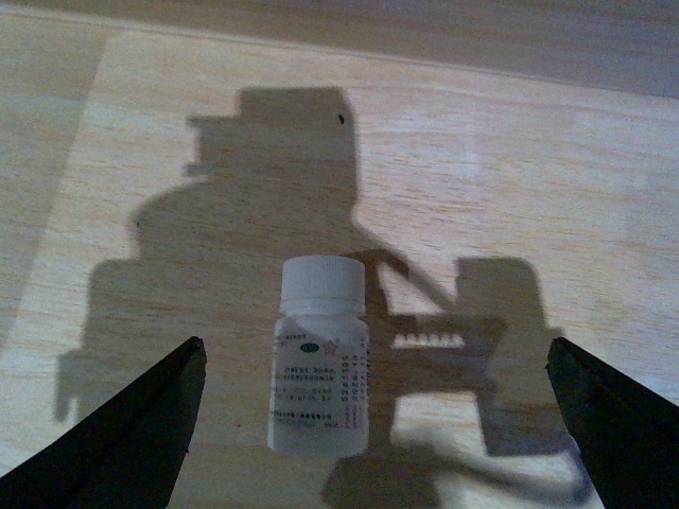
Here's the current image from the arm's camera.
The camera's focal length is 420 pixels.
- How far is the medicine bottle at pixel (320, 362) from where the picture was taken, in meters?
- 0.12 m
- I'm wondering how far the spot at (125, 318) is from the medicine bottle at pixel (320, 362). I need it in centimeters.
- 8 cm
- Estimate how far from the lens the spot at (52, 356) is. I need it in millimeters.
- 144 mm
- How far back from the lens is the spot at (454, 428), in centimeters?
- 14 cm
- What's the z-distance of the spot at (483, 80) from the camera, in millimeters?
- 178 mm
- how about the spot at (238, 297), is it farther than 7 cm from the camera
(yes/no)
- yes
